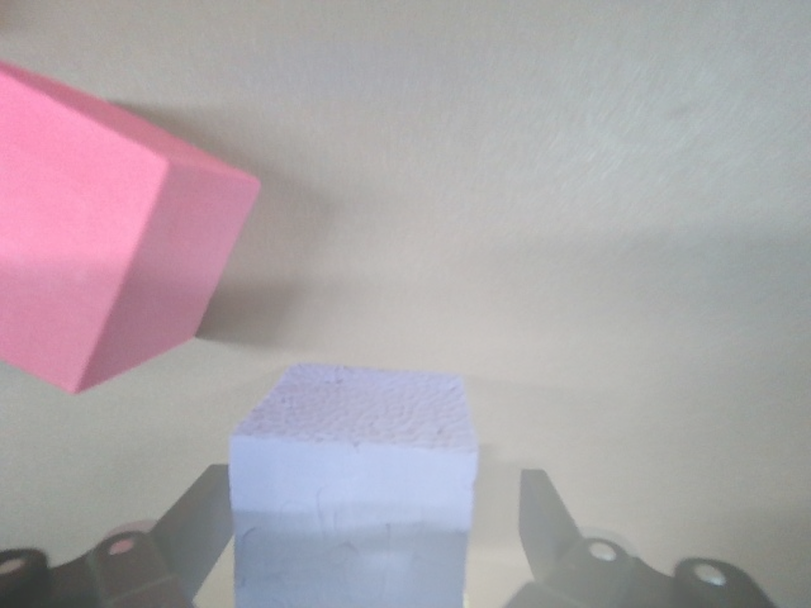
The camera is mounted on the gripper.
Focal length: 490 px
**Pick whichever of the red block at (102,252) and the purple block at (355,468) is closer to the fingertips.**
the purple block

